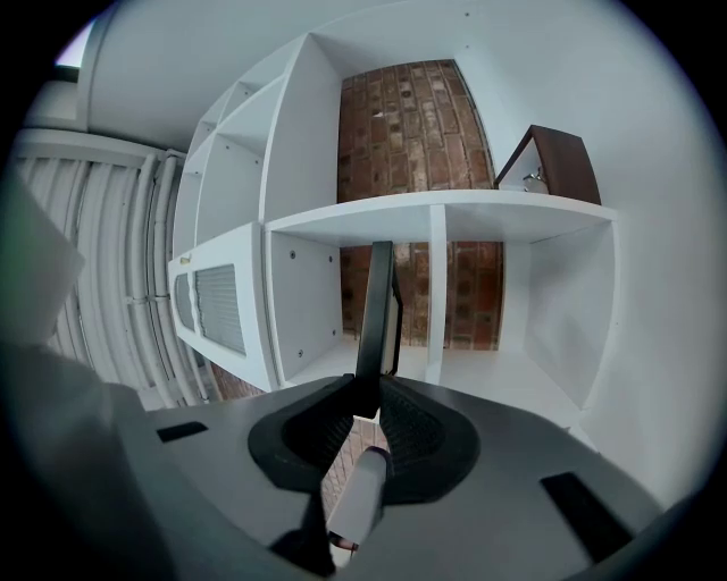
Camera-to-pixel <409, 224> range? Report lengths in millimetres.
234 mm

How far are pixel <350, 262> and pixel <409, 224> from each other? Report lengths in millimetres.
311 mm

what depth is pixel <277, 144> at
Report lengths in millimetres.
239 mm

